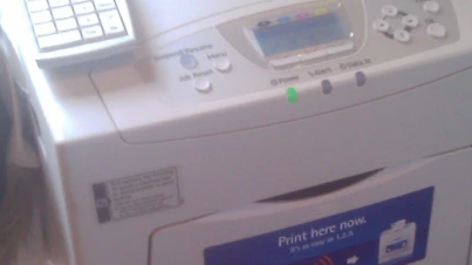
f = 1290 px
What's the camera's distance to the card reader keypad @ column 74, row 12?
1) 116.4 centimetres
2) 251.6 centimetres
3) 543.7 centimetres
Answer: 1
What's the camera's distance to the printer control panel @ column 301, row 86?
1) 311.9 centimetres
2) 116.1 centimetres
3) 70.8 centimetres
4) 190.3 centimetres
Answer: 2
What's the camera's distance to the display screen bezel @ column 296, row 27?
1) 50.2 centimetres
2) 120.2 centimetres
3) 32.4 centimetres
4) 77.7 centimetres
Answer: 2
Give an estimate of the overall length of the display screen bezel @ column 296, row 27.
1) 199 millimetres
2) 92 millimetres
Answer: 2
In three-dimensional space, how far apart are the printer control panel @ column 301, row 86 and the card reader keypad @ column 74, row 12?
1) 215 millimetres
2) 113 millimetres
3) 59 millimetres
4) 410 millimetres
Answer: 1
